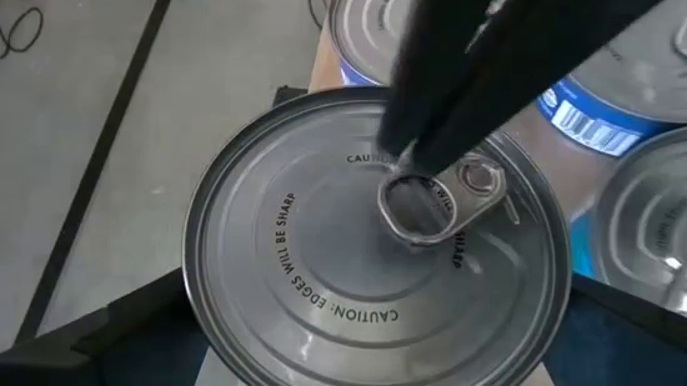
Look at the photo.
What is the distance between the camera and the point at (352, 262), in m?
Around 0.084 metres.
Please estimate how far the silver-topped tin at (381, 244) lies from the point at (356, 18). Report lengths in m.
Roughly 0.122 metres in a straight line.
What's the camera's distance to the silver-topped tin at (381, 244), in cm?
Approximately 8.4 centimetres.
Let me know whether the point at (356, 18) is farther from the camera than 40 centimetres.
Nope.
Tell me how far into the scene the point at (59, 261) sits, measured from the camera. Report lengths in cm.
The point at (59, 261) sits about 129.1 centimetres away.
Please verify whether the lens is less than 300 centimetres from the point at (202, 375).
Yep.
